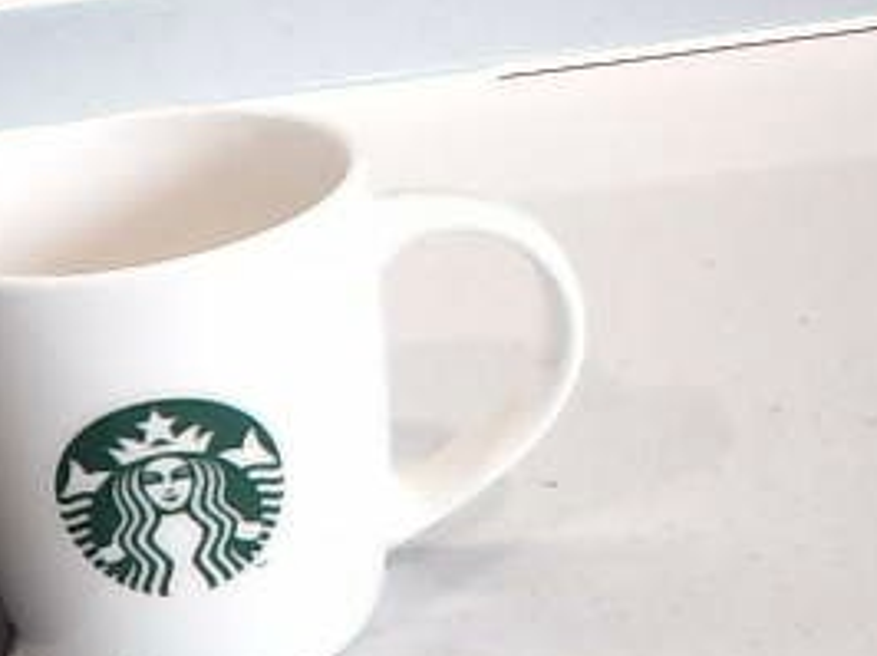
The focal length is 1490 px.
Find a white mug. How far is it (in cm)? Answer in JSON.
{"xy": [143, 295], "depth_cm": 23.5}
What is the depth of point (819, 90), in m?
0.520
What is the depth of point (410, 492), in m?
0.305
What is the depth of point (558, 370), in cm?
29.0
